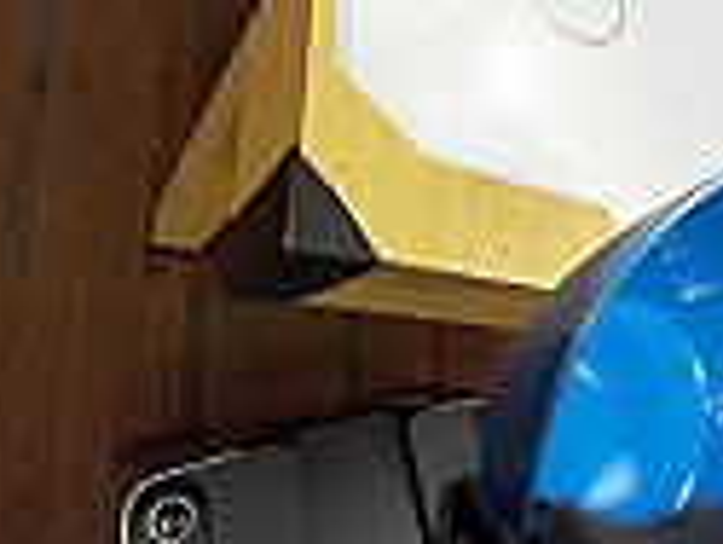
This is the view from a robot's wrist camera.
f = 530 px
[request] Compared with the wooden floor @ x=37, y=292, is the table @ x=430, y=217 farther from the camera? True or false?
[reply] False
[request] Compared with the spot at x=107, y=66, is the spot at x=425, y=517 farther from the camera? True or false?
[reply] False
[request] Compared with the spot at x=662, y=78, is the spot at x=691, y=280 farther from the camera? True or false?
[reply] False
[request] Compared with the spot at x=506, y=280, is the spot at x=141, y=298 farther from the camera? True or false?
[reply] True
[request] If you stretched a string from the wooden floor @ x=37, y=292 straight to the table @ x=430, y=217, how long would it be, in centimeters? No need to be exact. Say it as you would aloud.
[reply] Eighty-five centimetres
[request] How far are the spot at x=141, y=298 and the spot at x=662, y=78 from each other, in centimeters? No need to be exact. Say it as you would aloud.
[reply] Eighty-five centimetres
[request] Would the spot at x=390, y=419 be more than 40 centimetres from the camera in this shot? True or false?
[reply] True
